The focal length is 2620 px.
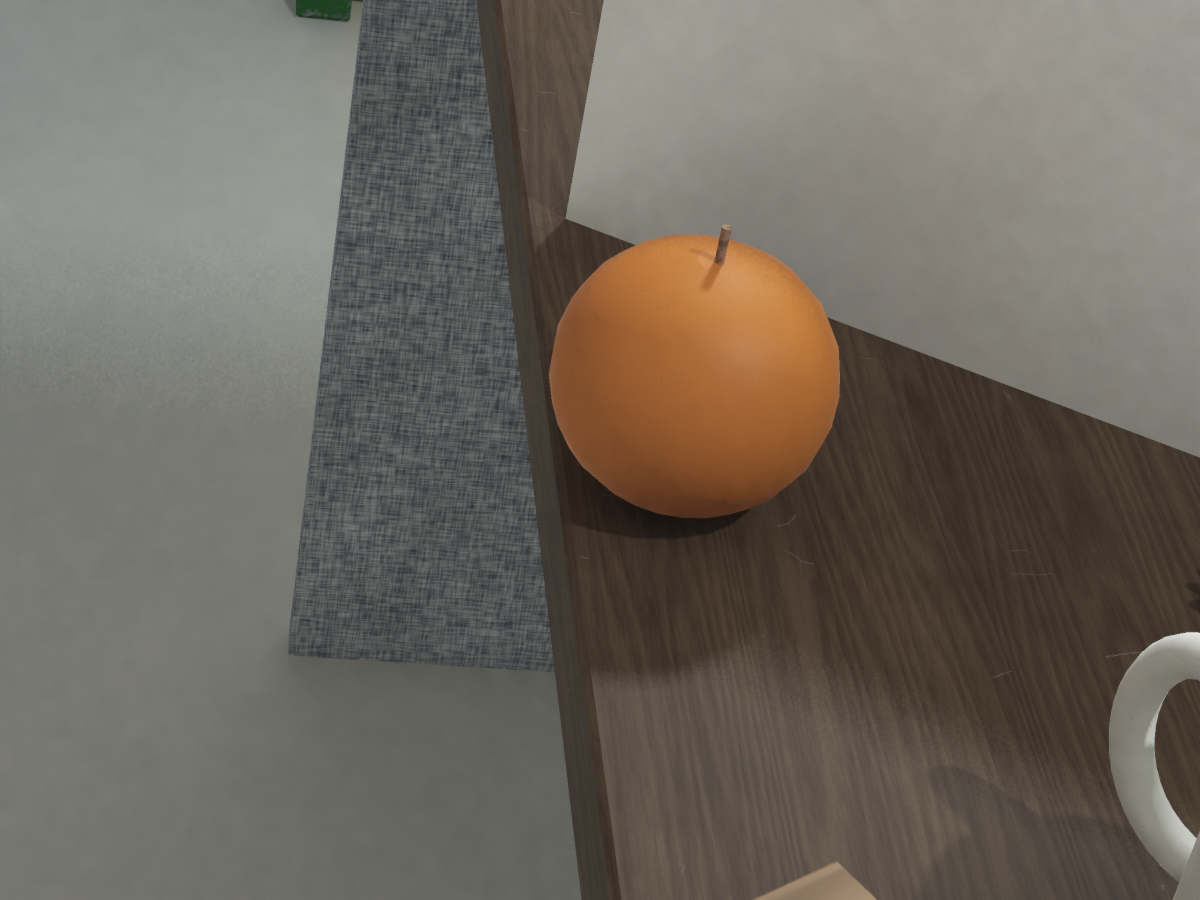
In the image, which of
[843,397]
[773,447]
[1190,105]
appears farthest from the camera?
[843,397]

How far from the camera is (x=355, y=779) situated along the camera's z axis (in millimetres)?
1633

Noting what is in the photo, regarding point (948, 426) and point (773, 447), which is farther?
point (948, 426)

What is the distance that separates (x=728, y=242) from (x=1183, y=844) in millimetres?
185

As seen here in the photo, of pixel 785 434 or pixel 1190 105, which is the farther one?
pixel 1190 105

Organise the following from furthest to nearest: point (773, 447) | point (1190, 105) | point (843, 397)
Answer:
point (843, 397), point (1190, 105), point (773, 447)

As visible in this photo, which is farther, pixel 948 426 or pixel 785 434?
pixel 948 426

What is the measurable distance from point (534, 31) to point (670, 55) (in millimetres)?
152

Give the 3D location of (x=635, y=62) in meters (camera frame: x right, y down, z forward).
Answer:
(0.010, -0.113, 0.762)

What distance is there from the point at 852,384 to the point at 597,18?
22.6 centimetres

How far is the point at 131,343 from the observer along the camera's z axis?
1.985 meters

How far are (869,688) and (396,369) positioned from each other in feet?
3.227

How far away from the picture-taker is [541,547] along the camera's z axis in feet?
2.315

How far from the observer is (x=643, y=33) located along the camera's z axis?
0.756 meters

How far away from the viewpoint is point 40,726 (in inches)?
64.05

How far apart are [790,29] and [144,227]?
1451 mm

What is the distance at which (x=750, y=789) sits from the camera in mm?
599

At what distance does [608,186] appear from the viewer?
786 millimetres

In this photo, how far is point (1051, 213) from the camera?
728 millimetres

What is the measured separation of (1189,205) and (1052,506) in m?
0.089

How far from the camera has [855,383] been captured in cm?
74.8

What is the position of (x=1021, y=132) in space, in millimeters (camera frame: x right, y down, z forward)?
(116, -87, 721)

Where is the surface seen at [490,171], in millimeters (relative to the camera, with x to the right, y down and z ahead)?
(-63, -161, 1521)
